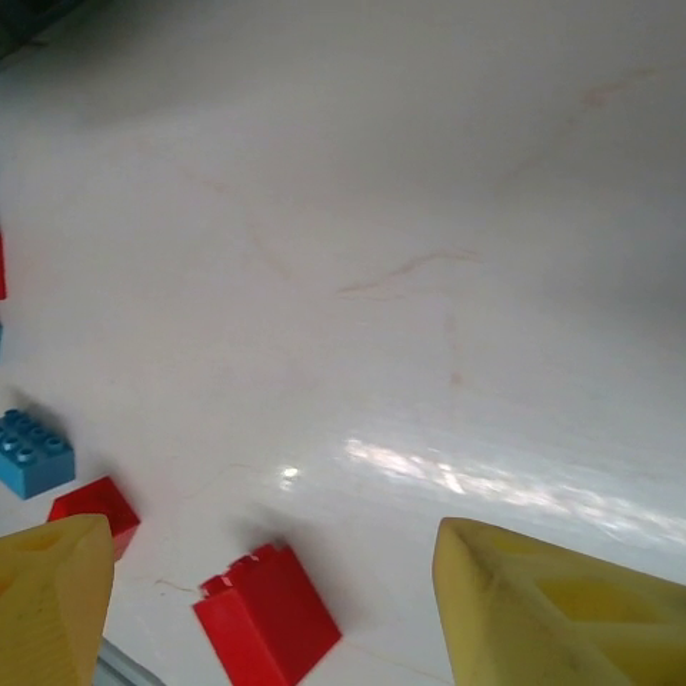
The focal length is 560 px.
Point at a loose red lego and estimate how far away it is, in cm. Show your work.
Pixel: (269, 619)
Opposite edges: (216, 653), (317, 591)
Size in the image = √((317 − 216)² + (653 − 591)²) = 119 px
Real size ≈ 4.3 cm
Depth = focal length × real size ÷ size in the image = 560 × 4.3 ÷ 119 = 20.2 cm
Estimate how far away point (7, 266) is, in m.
0.32
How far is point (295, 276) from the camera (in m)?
0.19
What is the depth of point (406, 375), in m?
0.17
